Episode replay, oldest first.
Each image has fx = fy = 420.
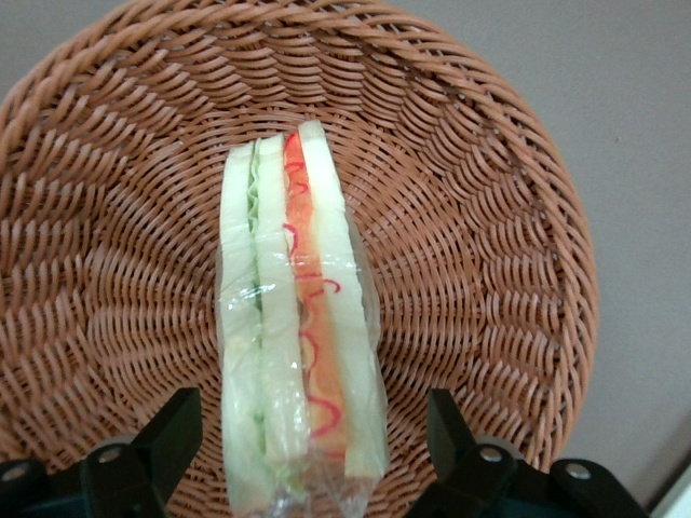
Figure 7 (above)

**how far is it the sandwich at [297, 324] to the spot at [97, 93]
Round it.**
5in

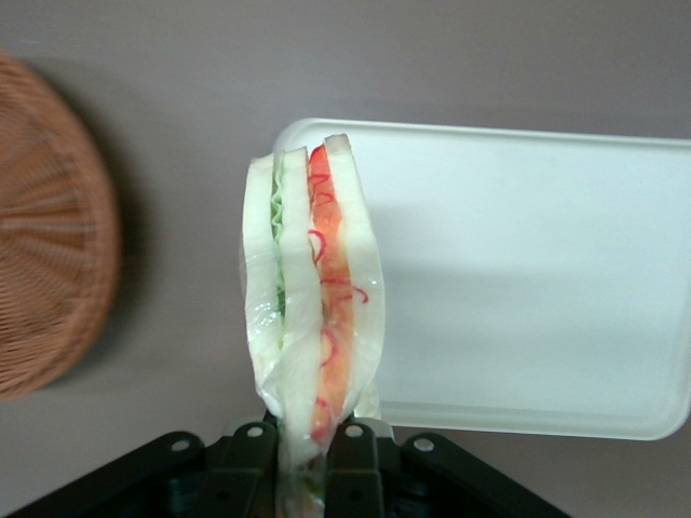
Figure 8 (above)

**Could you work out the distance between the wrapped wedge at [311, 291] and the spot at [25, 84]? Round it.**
12in

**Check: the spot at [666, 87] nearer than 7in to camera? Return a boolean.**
False

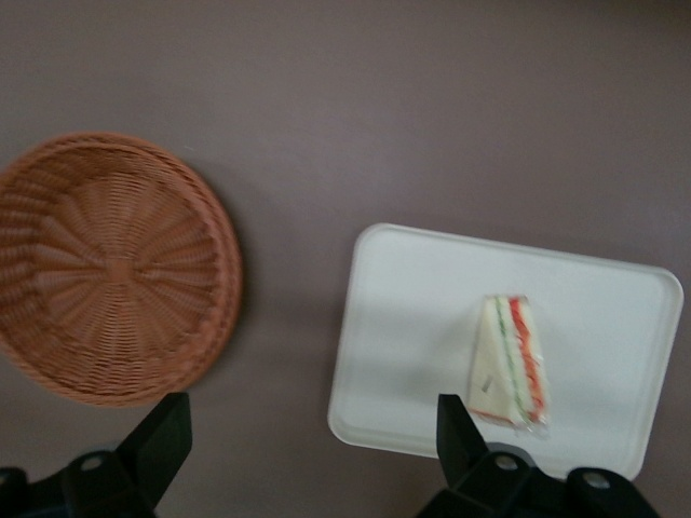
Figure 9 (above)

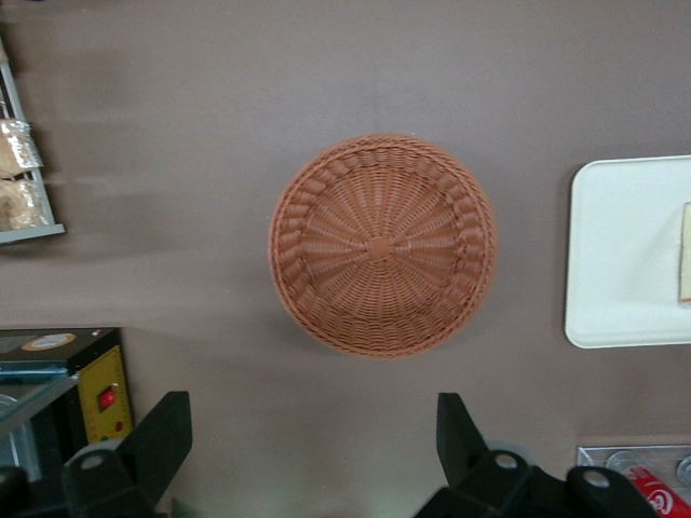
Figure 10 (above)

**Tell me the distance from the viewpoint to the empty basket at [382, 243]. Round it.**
23in

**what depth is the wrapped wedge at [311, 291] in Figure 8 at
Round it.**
5in

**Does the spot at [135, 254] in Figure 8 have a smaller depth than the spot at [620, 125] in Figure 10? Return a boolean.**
True

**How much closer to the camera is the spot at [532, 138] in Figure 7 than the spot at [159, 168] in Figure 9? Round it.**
10in

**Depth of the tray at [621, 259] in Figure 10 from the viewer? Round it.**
23in

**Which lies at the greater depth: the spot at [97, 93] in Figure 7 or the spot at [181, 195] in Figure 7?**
The spot at [181, 195] in Figure 7

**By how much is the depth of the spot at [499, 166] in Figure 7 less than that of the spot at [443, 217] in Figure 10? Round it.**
15in

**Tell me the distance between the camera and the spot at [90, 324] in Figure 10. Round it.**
25in

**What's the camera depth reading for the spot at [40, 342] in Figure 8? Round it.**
14in

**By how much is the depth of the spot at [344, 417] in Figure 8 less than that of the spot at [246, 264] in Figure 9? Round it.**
14in

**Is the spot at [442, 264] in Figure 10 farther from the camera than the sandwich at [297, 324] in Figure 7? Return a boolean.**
True

